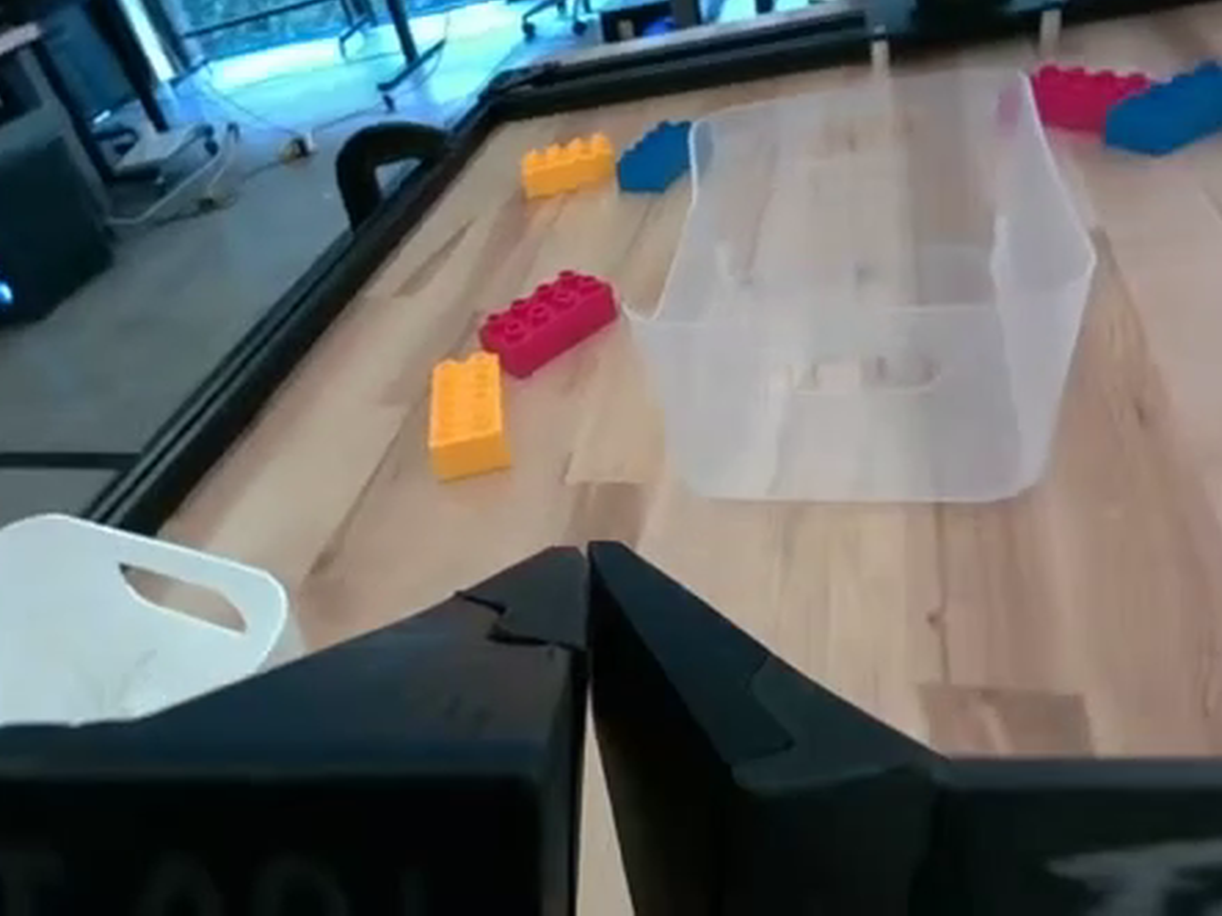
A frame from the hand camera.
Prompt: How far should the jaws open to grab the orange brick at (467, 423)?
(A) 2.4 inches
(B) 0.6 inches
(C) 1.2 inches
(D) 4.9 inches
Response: (C)

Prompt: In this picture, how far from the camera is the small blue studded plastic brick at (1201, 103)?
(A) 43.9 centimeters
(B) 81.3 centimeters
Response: (A)

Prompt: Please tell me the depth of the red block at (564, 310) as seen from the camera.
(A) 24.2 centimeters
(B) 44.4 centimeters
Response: (B)

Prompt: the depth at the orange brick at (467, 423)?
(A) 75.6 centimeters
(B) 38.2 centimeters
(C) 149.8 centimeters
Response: (B)

